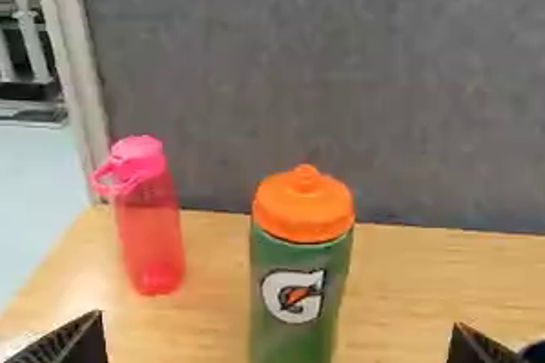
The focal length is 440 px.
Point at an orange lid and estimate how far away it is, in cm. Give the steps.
Pixel: (303, 208)
Opposite edges: (252, 203), (350, 203)
Size in pixels = 350 - 252 = 98 px
True size ~ 6.5 cm
Distance from the camera = focal length * true size / size in pixels = 440 * 6.5 / 98 = 29.2 cm
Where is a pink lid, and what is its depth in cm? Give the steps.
Pixel: (139, 159)
Opposite edges: (92, 182), (161, 145)
Size in pixels = sqrt((161 - 92)**2 + (182 - 145)**2) = 78 px
True size ~ 7.2 cm
Distance from the camera = focal length * true size / size in pixels = 440 * 7.2 / 78 = 40.6 cm
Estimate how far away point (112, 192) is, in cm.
38.6
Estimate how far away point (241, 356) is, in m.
0.430
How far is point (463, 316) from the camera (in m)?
0.479
